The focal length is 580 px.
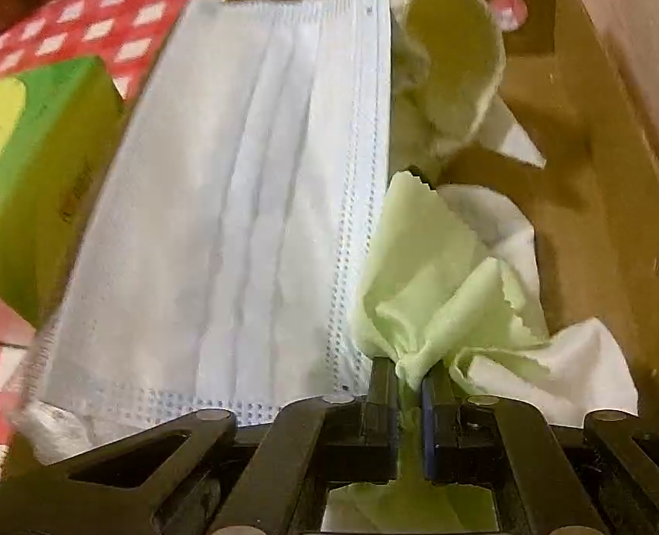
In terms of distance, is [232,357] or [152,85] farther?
[152,85]

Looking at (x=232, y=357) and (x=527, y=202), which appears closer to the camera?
(x=232, y=357)

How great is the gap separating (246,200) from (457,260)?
7.2 centimetres

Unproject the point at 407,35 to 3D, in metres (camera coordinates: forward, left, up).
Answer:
(0.197, -0.027, 0.084)

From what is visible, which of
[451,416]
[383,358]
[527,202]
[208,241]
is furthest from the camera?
[527,202]

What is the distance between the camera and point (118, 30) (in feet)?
1.50

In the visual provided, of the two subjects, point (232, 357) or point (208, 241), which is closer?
point (232, 357)

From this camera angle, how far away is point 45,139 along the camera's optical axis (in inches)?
9.47

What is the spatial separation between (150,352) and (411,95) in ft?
0.44

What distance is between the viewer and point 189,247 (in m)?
0.18

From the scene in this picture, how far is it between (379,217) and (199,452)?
0.09 metres

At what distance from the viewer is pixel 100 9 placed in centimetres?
49.3

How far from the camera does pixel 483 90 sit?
213 millimetres

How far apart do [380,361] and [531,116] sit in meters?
0.20

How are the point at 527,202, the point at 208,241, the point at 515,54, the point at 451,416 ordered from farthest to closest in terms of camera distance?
the point at 515,54
the point at 527,202
the point at 208,241
the point at 451,416

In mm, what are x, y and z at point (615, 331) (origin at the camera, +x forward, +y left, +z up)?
(208, -112, -27)

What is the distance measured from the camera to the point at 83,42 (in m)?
0.46

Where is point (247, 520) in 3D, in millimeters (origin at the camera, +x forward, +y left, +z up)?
(68, 11, -32)

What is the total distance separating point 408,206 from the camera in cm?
15.4

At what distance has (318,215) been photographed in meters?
0.17

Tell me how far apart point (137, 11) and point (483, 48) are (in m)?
0.38

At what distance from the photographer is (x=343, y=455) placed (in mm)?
98
